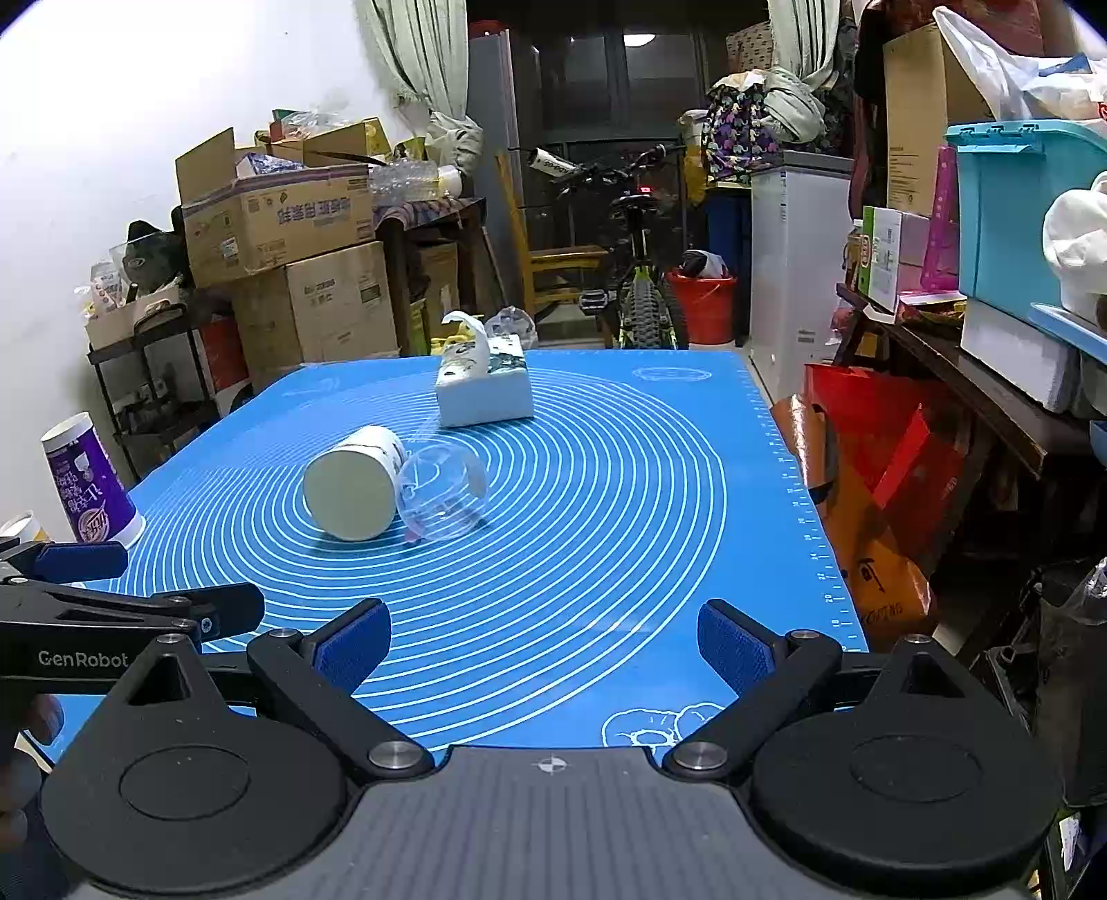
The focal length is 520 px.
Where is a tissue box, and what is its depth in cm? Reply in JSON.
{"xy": [470, 398], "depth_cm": 48.3}
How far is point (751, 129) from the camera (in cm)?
160.3
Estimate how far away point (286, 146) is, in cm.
111.4
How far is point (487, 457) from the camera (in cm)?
44.1
